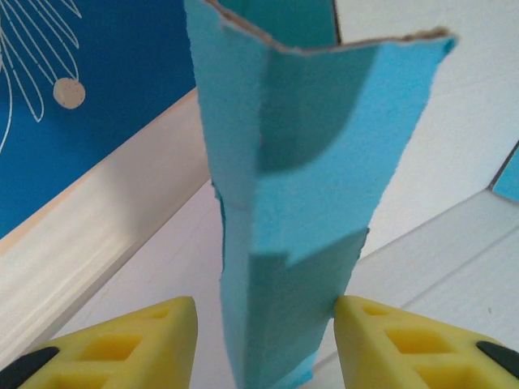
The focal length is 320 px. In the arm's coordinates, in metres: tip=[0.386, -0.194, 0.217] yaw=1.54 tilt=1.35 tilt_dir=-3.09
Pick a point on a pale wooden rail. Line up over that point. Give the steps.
Pale wooden rail: at (105, 235)
Going straight down, the gripper lands: below the image
Error right in the image ≈ -0.298 m
Error up in the image ≈ 0.265 m
Image right, in the arm's axes = (cos(yaw), sin(yaw)) = (cos(1.54), sin(1.54)) = (0.031, 1.000)
Image up, in the arm's axes = (-sin(yaw), cos(yaw)) = (-1.000, 0.031)
Move = error right × image right + error up × image up = -0.298 × (0.031, 1.000) + 0.265 × (-1.000, 0.031) = (-0.274, -0.290) m
New position = tip + move = (0.386, -0.194) + (-0.274, -0.290) = (0.112, -0.484) m
Length of the move = √((-0.274)² + (-0.290)²) = 0.399 m
Lined up already (within 0.02 m)? 0.399 ≥ 0.02, so no
